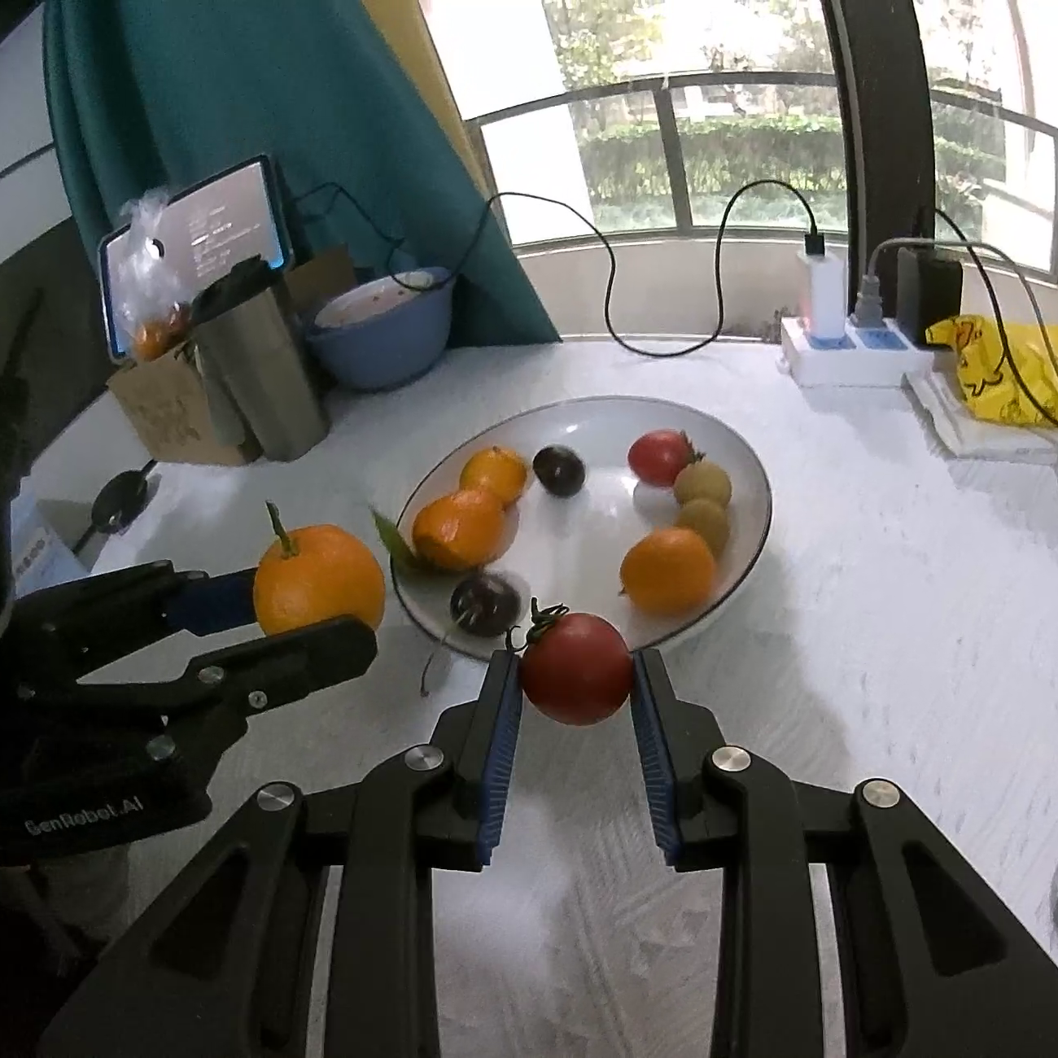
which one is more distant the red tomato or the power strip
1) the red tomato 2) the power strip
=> 2
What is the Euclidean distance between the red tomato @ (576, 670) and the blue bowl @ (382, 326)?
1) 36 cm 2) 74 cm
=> 1
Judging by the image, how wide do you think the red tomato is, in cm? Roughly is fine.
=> 3 cm
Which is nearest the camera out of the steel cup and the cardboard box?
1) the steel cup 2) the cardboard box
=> 1
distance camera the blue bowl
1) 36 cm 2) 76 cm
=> 1
